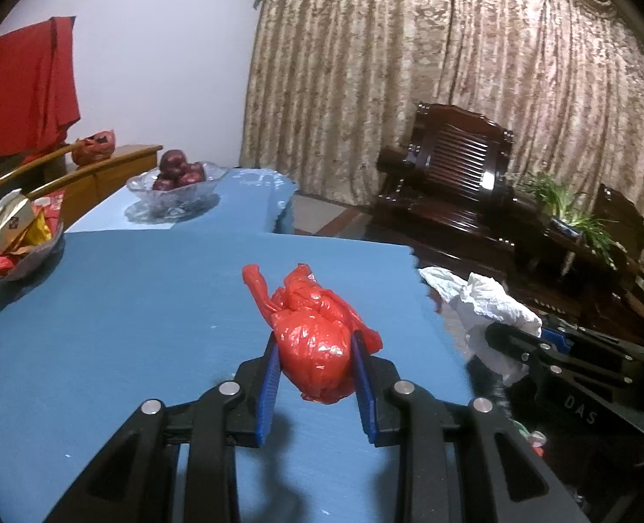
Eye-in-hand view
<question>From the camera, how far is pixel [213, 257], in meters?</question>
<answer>0.424 meters</answer>
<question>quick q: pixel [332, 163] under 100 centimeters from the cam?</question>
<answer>No</answer>
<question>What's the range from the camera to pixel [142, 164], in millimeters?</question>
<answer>1085 millimeters</answer>
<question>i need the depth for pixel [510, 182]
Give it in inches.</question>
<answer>58.6 inches</answer>
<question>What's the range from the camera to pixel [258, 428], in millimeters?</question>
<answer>61 millimeters</answer>
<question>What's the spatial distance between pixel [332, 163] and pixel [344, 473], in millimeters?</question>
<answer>2194 millimeters</answer>
